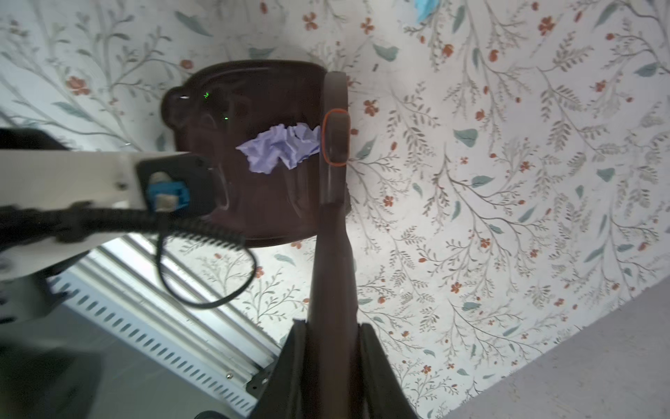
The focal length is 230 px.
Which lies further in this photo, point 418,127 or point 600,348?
point 600,348

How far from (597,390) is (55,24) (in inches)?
34.21

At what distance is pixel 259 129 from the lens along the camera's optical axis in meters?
0.228

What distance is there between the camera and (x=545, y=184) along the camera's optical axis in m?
0.315

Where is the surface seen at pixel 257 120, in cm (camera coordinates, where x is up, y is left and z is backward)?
(7.5, 7.3, -22.5)

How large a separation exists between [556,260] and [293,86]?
0.451 meters

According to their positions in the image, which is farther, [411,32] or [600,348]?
[600,348]

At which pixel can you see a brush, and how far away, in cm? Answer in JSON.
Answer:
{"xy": [332, 254], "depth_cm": 11.4}

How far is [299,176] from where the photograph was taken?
24.2cm

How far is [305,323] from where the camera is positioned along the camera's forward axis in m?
0.090

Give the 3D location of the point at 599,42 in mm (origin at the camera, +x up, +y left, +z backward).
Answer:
(170, -299, -262)

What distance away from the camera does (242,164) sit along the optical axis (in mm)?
233

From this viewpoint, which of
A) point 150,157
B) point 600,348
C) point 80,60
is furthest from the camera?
point 600,348

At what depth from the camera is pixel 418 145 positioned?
0.272 m

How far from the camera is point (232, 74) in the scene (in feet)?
0.681

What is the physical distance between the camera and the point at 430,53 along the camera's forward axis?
24.1cm

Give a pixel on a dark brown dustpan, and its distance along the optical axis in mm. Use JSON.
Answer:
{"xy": [268, 207], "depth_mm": 250}

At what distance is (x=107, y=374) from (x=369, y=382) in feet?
1.438

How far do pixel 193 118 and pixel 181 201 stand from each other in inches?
4.56

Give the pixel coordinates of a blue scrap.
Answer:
(424,8)
